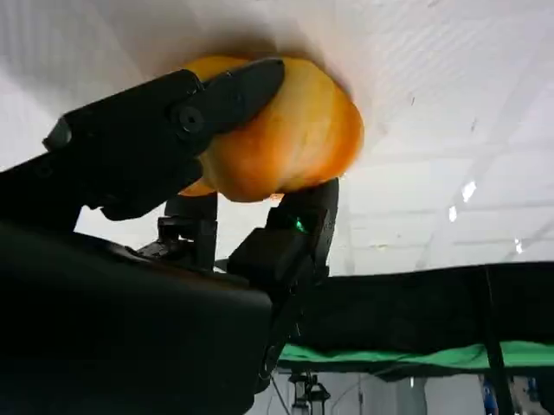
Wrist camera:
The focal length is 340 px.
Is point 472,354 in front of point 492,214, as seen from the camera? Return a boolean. false
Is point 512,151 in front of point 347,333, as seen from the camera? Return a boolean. true
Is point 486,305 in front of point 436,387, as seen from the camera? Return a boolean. true
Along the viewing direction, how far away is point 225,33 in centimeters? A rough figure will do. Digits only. 13
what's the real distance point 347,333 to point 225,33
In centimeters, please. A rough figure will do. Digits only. 67
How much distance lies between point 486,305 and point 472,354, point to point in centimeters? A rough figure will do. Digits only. 11
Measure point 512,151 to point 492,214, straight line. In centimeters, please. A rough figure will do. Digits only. 10
